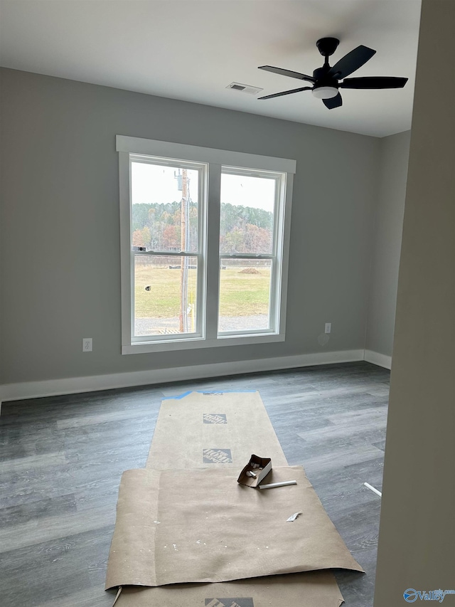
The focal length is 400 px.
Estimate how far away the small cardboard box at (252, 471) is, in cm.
238.1
